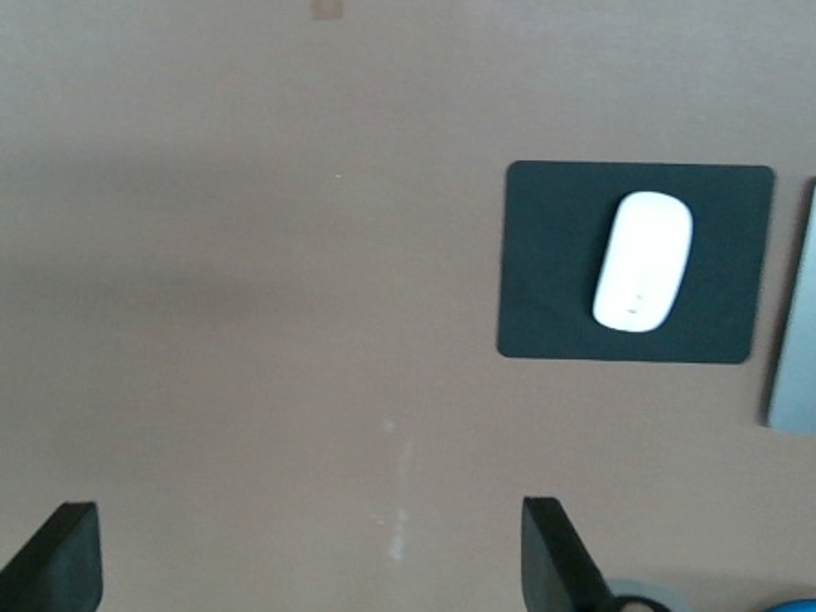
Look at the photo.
(1) My fingers vs the mousepad at (x=560, y=205): how far apart, left to right, in centimeters? Just the number. Use signs: + is right.
Solution: 16.8
(2) Would the mousepad at (x=560, y=205) remain out ahead of the end effector after it moves 20 cm forward? (yes/no)
Solution: yes
(3) For the mousepad at (x=560, y=205), give the up-or-down offset from the gripper's boresight in the wrist image. (Unit: centimeters) Just the number. Use signs: + is up.
Solution: 5.6
